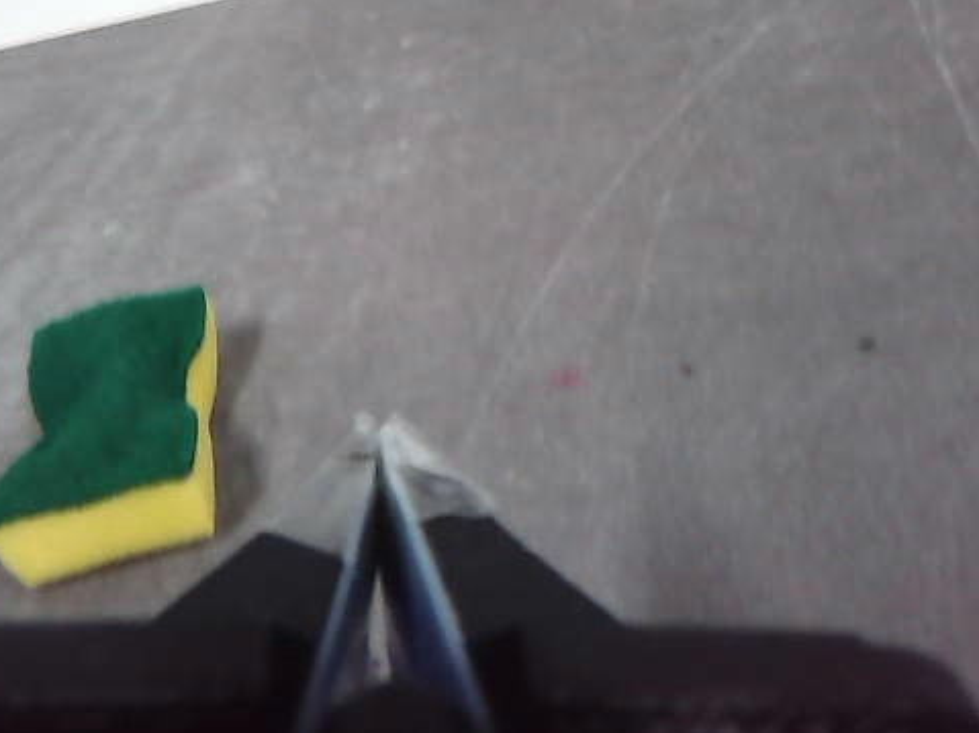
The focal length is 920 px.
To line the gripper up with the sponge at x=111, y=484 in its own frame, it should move 7.8cm left and 8.4cm down.
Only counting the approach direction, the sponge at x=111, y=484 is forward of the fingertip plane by 11.3cm.
